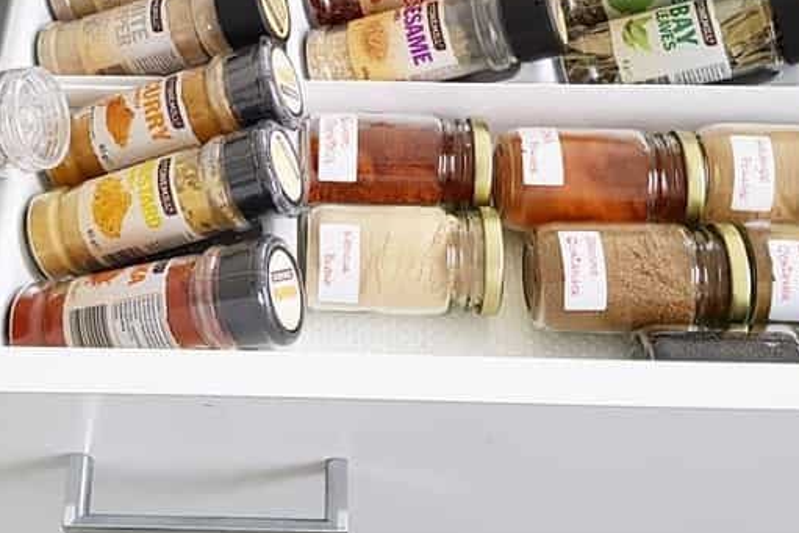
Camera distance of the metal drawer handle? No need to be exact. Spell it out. seventy-eight centimetres
